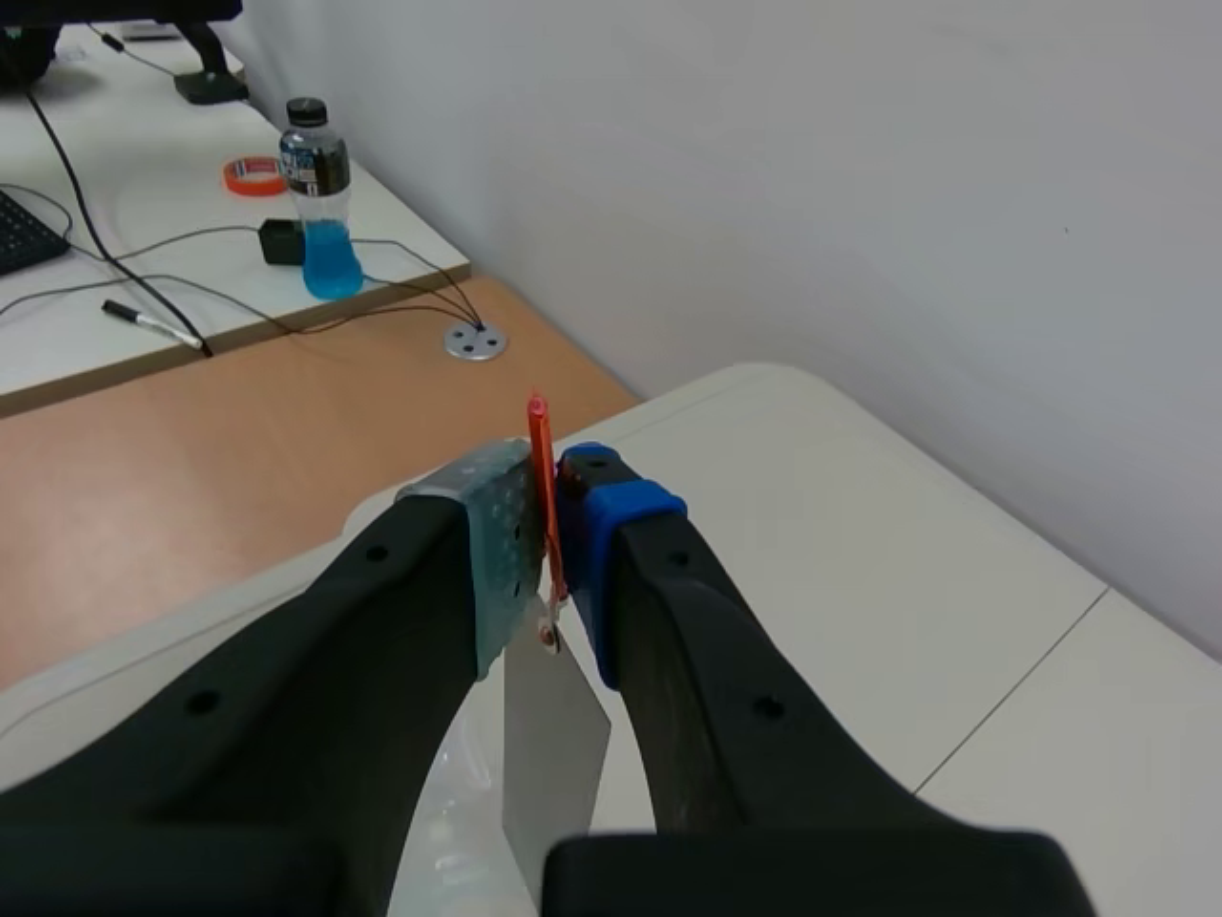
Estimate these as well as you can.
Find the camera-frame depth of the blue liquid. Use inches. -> The camera is separated from the blue liquid by 35.3 inches.
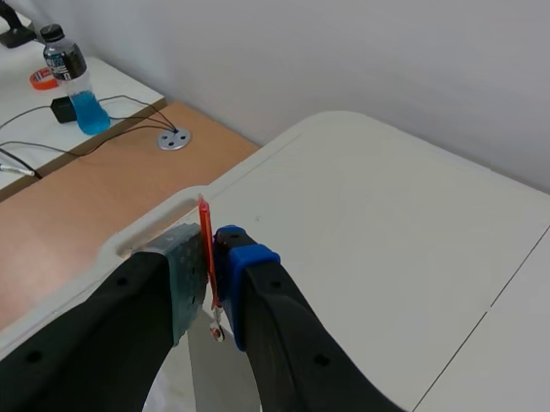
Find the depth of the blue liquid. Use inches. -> The camera is separated from the blue liquid by 33.3 inches.
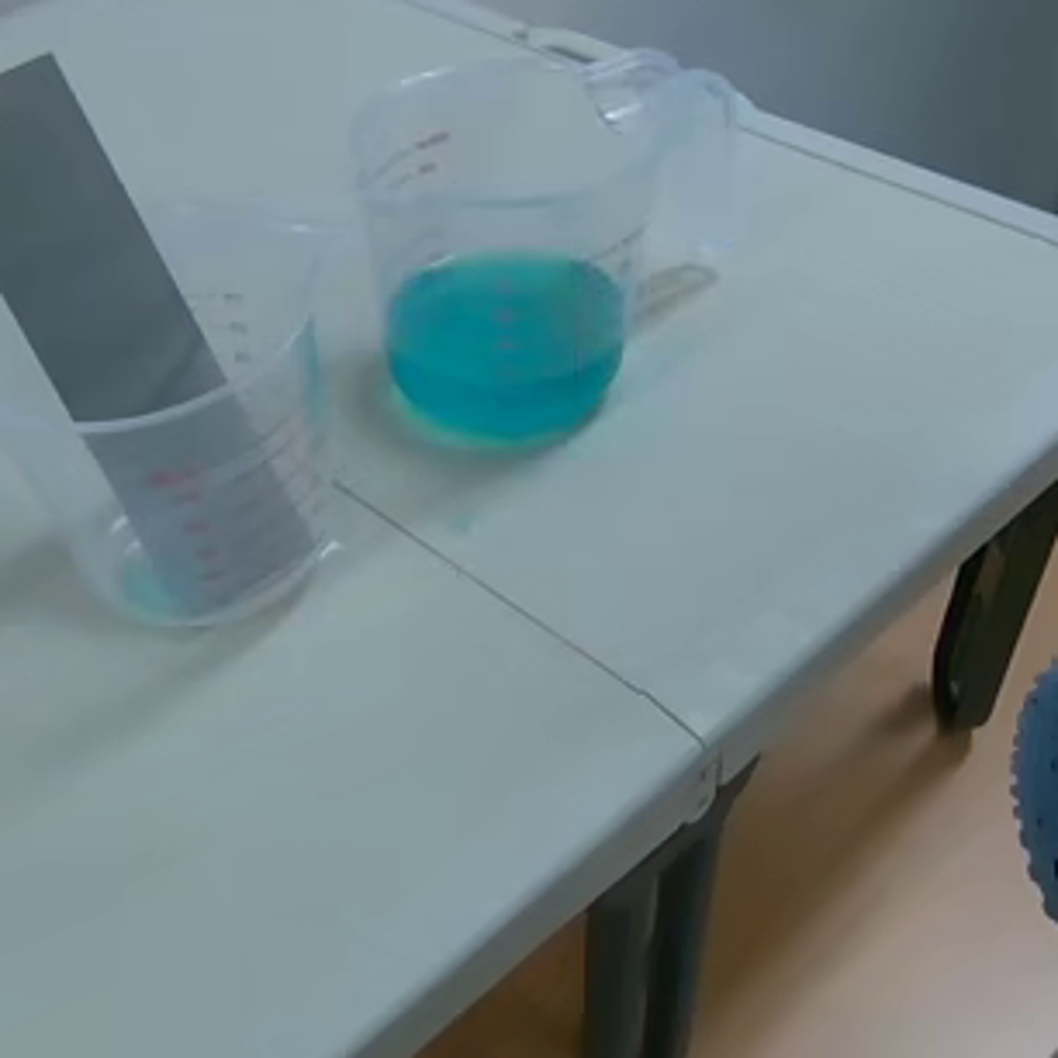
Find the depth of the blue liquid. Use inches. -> The camera is separated from the blue liquid by 16.1 inches.
